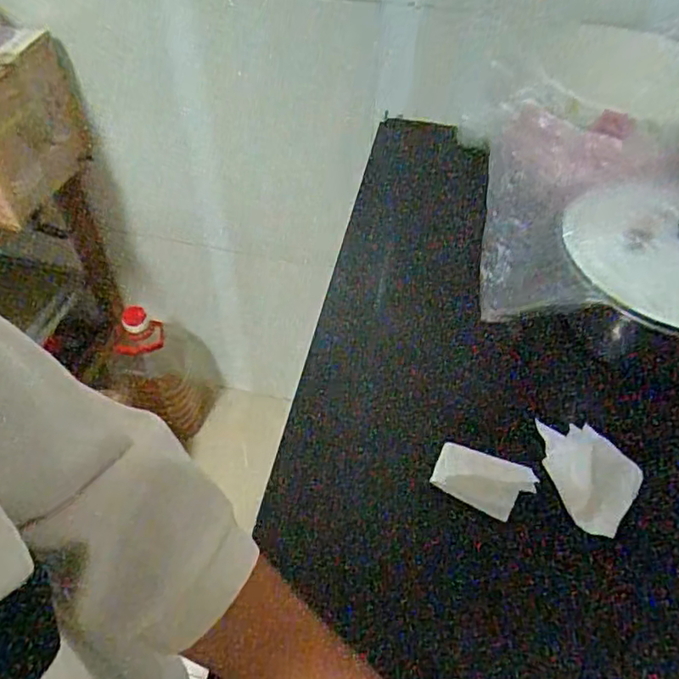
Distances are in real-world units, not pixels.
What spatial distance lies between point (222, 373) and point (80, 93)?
72.5 cm

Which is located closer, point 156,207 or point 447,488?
point 447,488

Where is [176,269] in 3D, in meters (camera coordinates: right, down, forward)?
(-0.338, -0.145, 1.244)

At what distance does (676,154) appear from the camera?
54.3cm

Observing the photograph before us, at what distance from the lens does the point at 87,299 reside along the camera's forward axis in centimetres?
115.6

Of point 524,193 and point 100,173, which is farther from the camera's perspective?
point 100,173

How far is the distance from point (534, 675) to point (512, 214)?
411 millimetres

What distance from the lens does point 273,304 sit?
128.5cm

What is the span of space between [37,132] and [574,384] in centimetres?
86.6

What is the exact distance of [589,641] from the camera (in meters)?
0.488

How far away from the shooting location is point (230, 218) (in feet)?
3.538

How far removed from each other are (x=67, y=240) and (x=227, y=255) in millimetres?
289

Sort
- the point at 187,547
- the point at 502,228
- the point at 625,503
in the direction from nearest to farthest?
the point at 187,547 → the point at 625,503 → the point at 502,228

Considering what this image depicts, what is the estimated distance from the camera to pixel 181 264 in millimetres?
1228

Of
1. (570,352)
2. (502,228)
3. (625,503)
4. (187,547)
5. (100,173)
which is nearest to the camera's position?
(187,547)

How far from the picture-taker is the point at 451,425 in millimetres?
502

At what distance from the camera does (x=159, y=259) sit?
1.231 m

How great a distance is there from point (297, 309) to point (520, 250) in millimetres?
774

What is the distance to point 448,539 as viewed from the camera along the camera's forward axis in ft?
1.583

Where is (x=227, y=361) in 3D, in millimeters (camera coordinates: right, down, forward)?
(-264, 51, 1426)

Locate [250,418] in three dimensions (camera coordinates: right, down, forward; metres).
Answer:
(-0.223, 0.197, 1.520)

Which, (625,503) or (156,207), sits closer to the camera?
(625,503)

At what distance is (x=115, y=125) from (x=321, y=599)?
31.26 inches
